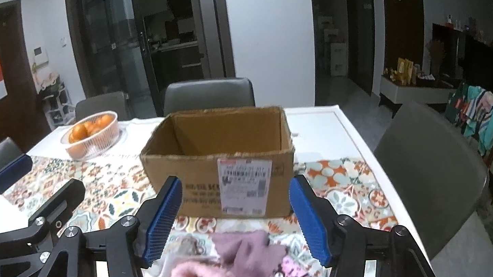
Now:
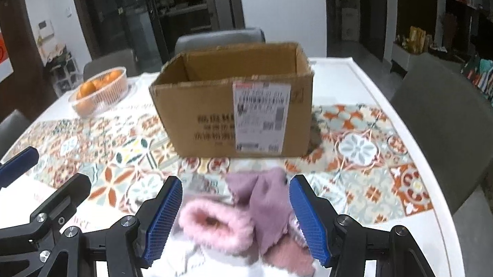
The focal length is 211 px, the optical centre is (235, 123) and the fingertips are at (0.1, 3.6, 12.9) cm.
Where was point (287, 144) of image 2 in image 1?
[270, 207]
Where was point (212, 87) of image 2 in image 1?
[198, 161]
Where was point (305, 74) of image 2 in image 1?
[286, 151]
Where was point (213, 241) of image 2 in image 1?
out of view
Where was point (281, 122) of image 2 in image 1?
[263, 191]
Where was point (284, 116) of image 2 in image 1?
[267, 186]
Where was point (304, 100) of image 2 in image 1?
[285, 173]
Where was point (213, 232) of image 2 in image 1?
out of view
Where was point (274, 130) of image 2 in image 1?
[257, 197]
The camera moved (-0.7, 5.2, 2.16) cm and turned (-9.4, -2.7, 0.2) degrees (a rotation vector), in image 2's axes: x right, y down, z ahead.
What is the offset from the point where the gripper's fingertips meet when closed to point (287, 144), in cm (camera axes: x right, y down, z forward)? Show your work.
Match in image 1: (270, 207)
Lens distortion: too large to triangulate
Depth ≈ 31.5 cm
Right of the camera ≈ 8.1 cm
Down from the camera ≈ 3.2 cm
From the fingertips = (right, down, depth) − fingertips = (8.1, 3.2, 31.5) − (0.1, 3.6, 12.9) = (8.0, -0.4, 18.6) cm
Is that point where the fingertips would close? no
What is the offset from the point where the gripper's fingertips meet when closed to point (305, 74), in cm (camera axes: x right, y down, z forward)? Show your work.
Match in image 1: (286, 151)
Lens distortion: too large to triangulate
Depth ≈ 24.1 cm
Right of the camera ≈ 8.5 cm
Down from the camera ≈ -5.9 cm
From the fingertips = (right, down, depth) − fingertips = (8.5, -5.9, 24.1) − (0.1, 3.6, 12.9) = (8.4, -9.5, 11.2) cm
Is that point where the fingertips would close? no
